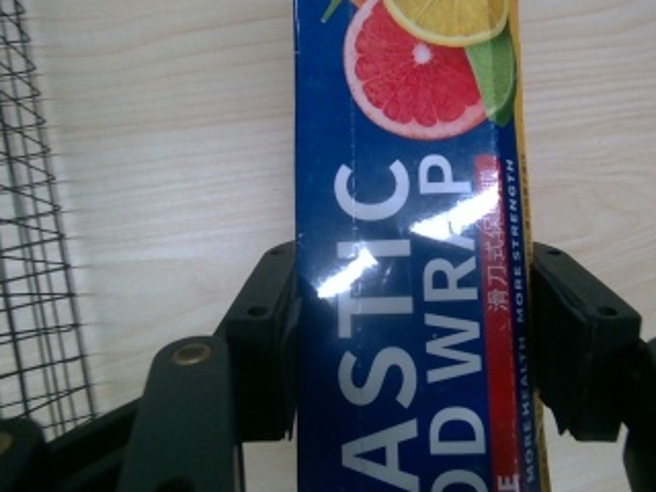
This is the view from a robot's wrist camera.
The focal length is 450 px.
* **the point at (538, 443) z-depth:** 0.07 m
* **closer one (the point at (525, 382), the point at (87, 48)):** the point at (525, 382)
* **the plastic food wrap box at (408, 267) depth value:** 0.08 m
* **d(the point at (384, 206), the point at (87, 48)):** 0.20 m
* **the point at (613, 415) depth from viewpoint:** 0.07 m
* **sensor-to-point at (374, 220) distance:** 0.08 m
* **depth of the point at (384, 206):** 0.08 m
